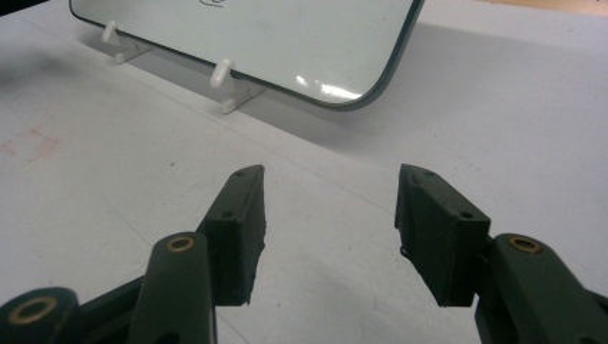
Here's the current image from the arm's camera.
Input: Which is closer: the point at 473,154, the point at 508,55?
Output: Pretty sure it's the point at 473,154.
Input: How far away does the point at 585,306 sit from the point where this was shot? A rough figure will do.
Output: 5 centimetres from the camera.
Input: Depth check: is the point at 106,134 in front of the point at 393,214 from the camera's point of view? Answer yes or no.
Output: No.
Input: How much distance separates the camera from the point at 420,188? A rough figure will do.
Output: 8 centimetres or so.
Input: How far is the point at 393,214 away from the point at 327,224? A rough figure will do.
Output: I get 4 centimetres.
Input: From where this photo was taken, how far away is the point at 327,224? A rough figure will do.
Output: Around 17 centimetres.
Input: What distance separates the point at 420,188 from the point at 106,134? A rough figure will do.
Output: Close to 25 centimetres.
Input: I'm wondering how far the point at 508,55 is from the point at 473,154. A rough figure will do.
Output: I get 13 centimetres.
